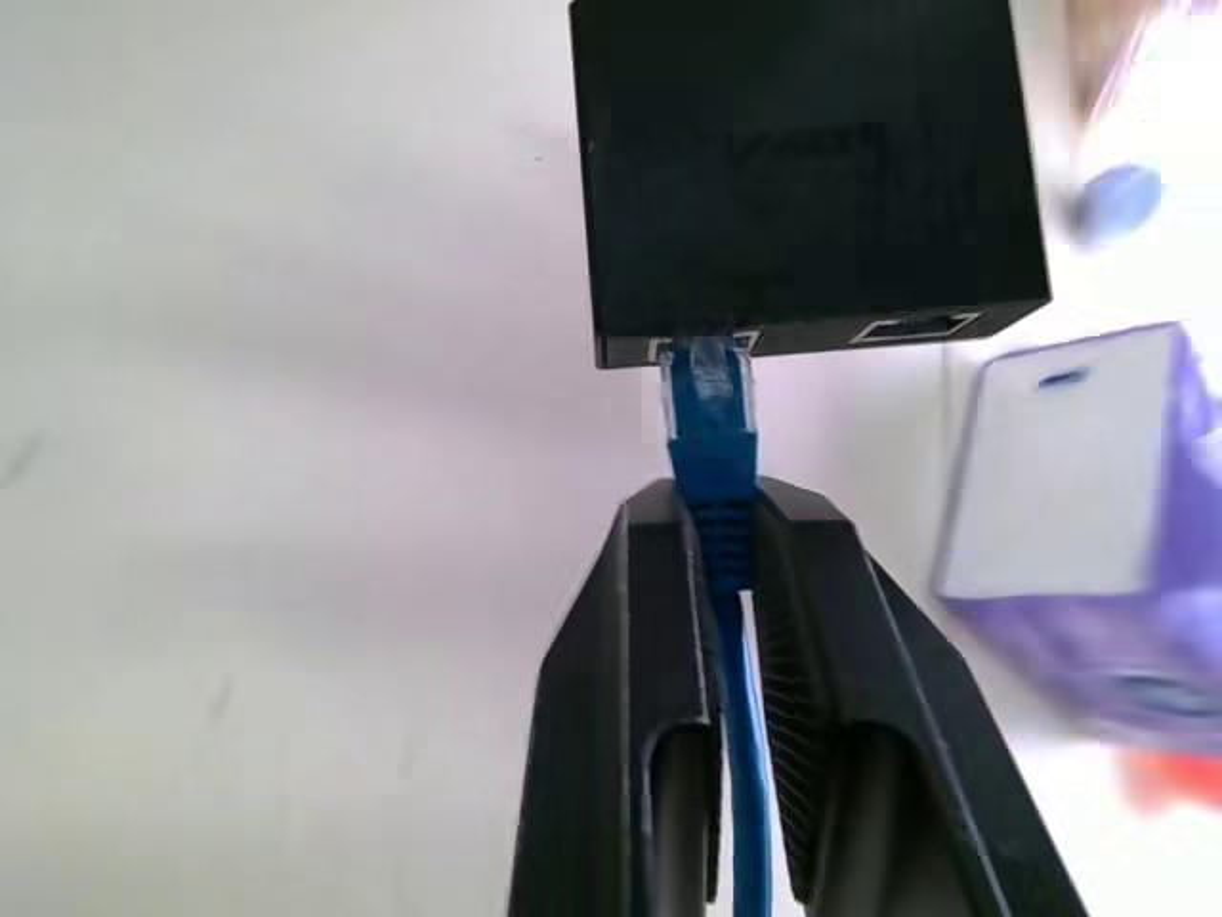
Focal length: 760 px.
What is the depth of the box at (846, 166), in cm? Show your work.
True span ≈ 5.1 cm
Opposite edges: (584, 186), (1029, 153)
Span in the image = √((1029 − 584)² + (186 − 153)²) = 446 px
Distance = focal length × true span ÷ span in the image = 760 × 5.1 ÷ 446 = 8.7 cm
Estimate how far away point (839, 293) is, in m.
0.086
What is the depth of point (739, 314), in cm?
8.6
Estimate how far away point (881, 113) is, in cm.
8.4
